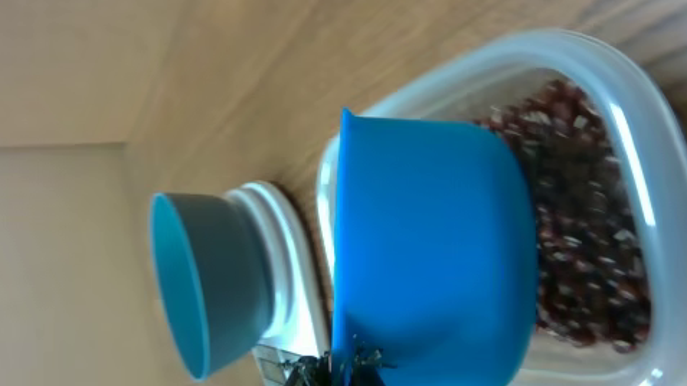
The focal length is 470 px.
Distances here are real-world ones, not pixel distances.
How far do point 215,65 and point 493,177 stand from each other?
489mm

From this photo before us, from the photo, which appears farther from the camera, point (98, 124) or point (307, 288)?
point (98, 124)

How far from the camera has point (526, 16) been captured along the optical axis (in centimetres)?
21.0

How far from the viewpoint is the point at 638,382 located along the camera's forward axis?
0.12 meters

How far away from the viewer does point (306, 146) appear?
39.1 cm

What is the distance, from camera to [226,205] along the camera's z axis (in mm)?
403

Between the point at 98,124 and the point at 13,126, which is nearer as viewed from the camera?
the point at 13,126

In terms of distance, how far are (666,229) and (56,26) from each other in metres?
0.69

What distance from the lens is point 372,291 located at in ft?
0.33

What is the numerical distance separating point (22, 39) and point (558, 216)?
0.70 meters

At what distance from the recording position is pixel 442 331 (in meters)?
0.10

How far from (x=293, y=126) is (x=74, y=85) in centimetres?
55.4

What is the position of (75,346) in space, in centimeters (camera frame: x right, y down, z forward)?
(-60.2, 34.5, 103.5)

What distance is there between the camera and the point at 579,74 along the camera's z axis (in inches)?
4.76

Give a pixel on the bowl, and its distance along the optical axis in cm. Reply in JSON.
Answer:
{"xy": [209, 285], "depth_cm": 34.3}

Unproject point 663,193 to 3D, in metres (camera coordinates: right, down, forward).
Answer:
(0.076, 0.000, 0.109)

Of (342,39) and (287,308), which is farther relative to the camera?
(287,308)

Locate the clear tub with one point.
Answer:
[670,242]

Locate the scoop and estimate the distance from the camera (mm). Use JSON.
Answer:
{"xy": [431, 271], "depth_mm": 105}

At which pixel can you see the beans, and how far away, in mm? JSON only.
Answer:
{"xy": [582, 242], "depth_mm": 153}

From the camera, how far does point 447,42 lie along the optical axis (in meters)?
0.25
